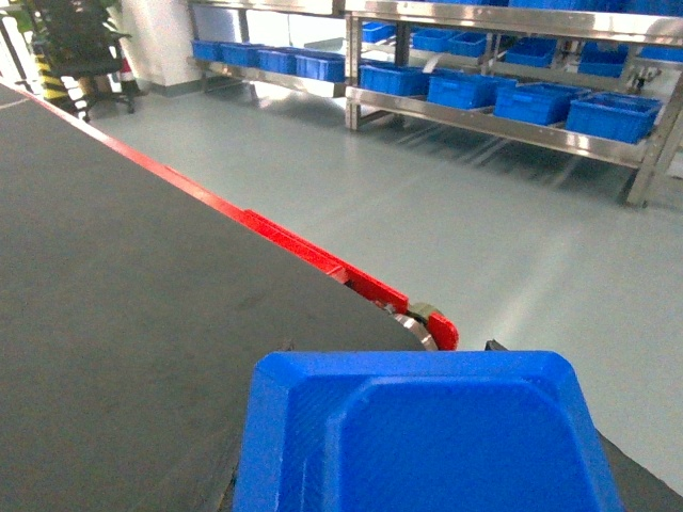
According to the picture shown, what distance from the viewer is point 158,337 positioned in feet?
1.537

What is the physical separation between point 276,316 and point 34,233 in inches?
17.42

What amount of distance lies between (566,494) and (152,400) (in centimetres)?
41.4

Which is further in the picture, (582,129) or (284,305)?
(582,129)

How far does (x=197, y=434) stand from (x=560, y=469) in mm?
370

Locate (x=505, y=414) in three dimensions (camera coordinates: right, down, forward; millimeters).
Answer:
(23, 22, 65)

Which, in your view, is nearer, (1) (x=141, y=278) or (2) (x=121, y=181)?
(1) (x=141, y=278)

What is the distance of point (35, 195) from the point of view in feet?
2.487

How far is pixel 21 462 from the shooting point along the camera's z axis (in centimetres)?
35.0

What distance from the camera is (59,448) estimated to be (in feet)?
1.183

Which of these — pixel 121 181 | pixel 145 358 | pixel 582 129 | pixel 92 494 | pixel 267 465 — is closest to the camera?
pixel 267 465

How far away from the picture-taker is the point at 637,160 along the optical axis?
221.3cm

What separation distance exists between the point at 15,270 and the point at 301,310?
0.400 metres

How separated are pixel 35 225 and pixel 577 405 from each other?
0.811 metres

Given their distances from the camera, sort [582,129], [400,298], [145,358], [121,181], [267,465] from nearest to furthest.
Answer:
[267,465] → [145,358] → [400,298] → [121,181] → [582,129]

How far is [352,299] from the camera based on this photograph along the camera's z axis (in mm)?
521

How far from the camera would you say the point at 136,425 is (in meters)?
0.380

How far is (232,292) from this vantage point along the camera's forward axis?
533 millimetres

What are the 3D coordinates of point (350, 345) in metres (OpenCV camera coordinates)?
(-0.003, 0.084, 0.460)

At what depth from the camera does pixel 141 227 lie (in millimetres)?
668

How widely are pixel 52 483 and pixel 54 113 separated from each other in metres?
1.118

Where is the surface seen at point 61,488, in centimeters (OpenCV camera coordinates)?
(-22.7, 17.3, 33.4)
